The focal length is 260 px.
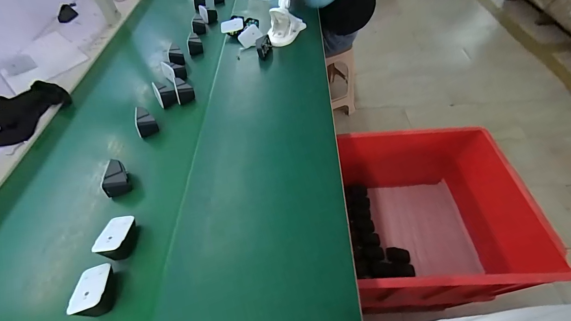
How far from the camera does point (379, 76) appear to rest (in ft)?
6.946

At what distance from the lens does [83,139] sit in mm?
633

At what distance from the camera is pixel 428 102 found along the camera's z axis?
5.663 ft

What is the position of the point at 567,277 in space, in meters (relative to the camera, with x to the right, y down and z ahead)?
(0.562, 0.234, 0.517)

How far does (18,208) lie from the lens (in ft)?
1.626

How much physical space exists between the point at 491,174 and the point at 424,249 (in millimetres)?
298

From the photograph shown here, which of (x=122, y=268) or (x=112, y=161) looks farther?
(x=112, y=161)

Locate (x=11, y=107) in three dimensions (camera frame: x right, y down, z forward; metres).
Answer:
(-0.667, -0.130, 0.631)

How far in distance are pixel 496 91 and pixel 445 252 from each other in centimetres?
111.2

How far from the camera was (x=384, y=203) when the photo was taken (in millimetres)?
936

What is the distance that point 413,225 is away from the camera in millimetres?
877

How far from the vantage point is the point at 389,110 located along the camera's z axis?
1413mm

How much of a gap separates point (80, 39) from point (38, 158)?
52.1cm

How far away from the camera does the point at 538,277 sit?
0.530 metres

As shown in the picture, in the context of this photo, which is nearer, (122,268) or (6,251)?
(122,268)

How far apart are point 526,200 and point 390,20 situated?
194.9 centimetres

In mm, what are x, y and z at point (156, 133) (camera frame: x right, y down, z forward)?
(-297, -61, 595)

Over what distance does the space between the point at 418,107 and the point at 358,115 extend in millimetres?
582

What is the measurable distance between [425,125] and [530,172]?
0.636m

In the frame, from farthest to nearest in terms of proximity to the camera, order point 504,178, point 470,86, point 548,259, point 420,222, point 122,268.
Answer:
point 470,86
point 420,222
point 504,178
point 548,259
point 122,268

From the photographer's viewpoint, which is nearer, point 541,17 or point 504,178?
point 504,178

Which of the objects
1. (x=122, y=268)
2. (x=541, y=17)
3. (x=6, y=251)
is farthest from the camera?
(x=541, y=17)

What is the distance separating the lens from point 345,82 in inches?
61.63
